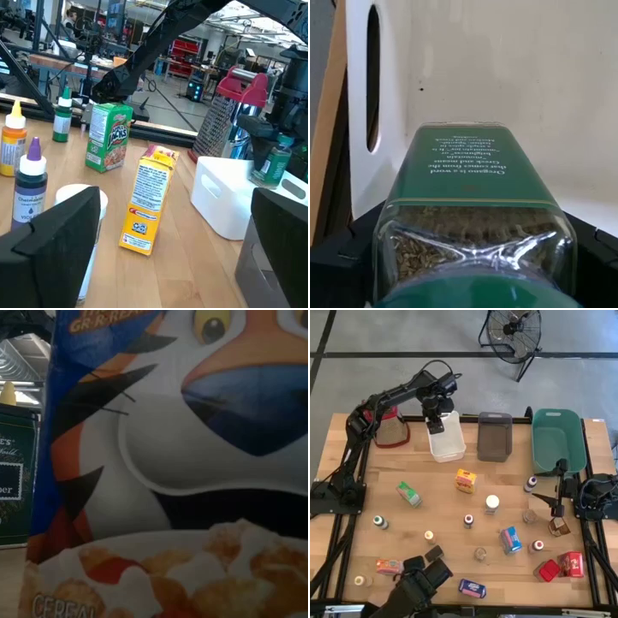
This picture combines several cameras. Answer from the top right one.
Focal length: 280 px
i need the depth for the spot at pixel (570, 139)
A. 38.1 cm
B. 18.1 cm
B

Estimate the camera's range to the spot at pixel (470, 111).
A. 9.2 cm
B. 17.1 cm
B

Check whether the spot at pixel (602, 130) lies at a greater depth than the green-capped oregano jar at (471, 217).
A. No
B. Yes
B

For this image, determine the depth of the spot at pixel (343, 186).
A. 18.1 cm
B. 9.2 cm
A

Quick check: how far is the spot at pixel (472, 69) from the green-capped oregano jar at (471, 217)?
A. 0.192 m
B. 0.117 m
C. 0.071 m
B

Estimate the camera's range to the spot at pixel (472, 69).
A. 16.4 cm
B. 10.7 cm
A

